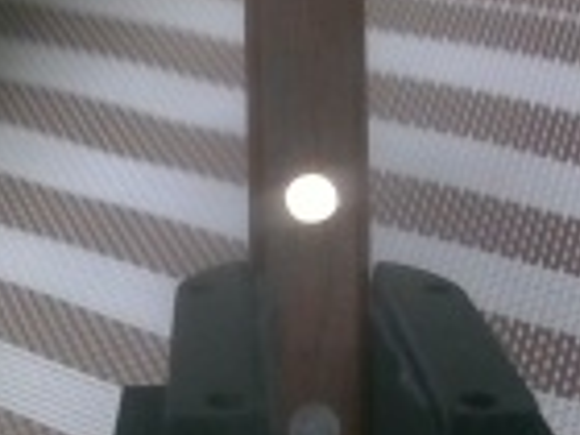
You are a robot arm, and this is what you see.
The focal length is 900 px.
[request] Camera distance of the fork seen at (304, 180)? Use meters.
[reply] 0.090
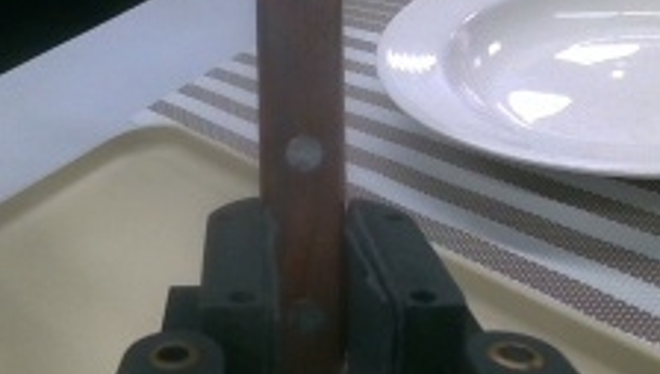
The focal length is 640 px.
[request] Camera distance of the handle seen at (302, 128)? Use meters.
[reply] 0.089
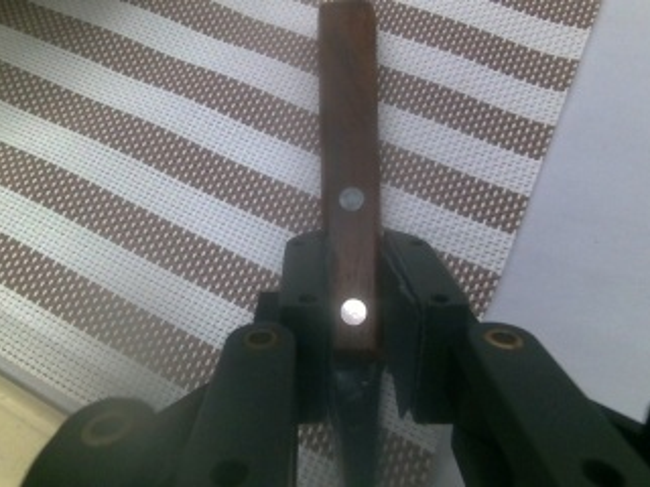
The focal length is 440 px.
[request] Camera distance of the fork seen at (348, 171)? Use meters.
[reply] 0.094
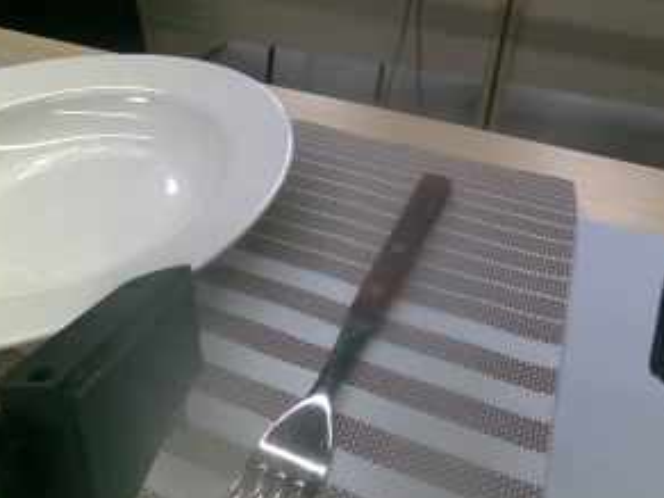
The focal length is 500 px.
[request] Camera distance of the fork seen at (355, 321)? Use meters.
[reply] 0.190
